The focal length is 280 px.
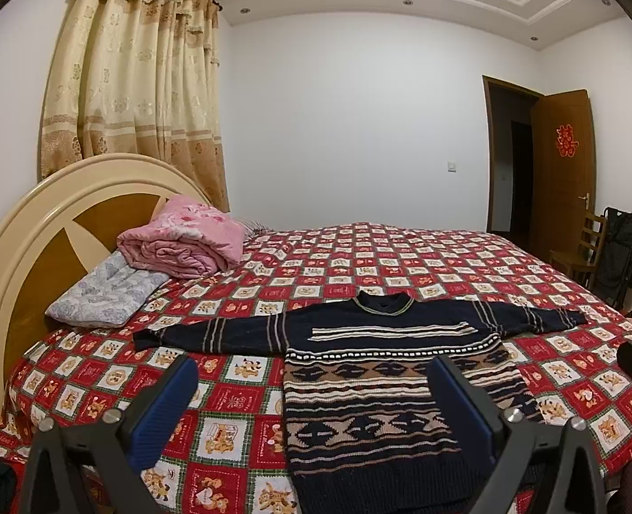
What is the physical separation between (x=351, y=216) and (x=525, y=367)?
2.114 metres

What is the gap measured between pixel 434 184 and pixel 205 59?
86.42 inches

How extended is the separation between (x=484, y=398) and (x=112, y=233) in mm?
1216

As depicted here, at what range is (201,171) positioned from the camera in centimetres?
168.4

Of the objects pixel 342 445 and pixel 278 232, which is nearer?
pixel 342 445

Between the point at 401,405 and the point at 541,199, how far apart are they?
318.8 centimetres

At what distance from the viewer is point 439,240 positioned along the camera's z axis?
1.384 meters

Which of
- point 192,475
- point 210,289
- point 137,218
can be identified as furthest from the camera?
point 137,218

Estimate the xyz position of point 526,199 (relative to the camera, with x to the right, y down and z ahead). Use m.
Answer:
(3.341, -0.995, 3.358)

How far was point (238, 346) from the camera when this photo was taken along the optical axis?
54.1cm

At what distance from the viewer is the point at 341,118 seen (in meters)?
2.179

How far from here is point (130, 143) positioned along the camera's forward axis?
988 millimetres

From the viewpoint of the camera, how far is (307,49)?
1.978 meters

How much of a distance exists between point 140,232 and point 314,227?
1699 millimetres

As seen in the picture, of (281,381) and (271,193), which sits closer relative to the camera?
(281,381)

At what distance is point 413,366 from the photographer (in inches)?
18.31

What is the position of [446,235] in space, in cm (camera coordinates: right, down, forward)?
(76.9, -13.4, 148.8)

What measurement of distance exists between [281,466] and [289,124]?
7.870 feet

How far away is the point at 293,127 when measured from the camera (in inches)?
86.71

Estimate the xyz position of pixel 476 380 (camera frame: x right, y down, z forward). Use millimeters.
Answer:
(295, 218, 399)

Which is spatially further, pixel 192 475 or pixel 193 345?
pixel 193 345

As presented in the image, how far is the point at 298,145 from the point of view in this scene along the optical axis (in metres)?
2.249

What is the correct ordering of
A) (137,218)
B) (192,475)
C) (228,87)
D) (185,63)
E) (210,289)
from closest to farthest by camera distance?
(192,475)
(210,289)
(137,218)
(185,63)
(228,87)
